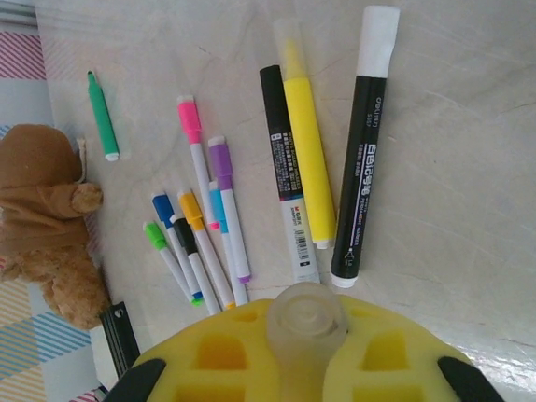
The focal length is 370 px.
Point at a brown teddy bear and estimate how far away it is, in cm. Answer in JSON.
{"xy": [47, 216], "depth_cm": 49.5}
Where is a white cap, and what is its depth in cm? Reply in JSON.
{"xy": [377, 43], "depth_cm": 17.3}
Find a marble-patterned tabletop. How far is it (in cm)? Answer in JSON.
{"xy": [486, 188], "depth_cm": 15.4}
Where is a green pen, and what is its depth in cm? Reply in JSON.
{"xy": [101, 117], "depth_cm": 44.6}
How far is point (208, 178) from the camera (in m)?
0.30
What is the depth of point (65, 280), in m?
0.51
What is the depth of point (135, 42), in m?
0.38
